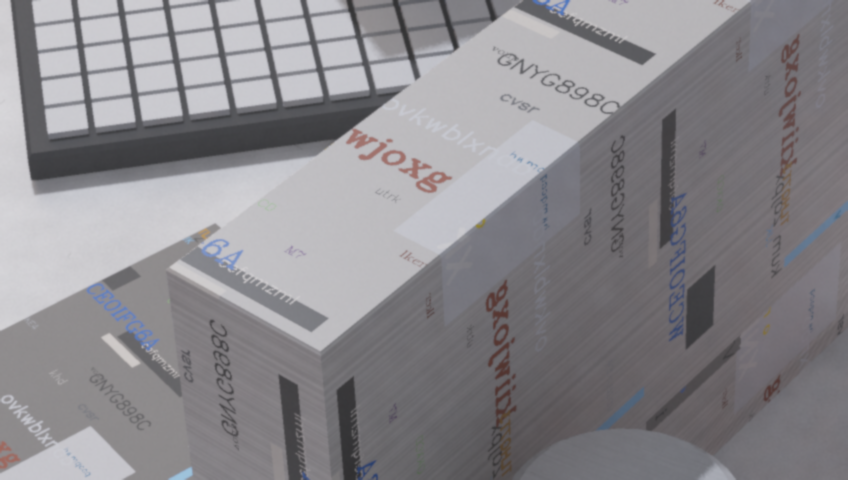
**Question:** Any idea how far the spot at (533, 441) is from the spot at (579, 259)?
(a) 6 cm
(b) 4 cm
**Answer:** a

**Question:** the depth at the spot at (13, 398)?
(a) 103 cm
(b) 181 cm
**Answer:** a

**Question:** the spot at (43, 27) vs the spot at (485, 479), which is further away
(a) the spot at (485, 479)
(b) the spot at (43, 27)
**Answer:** b

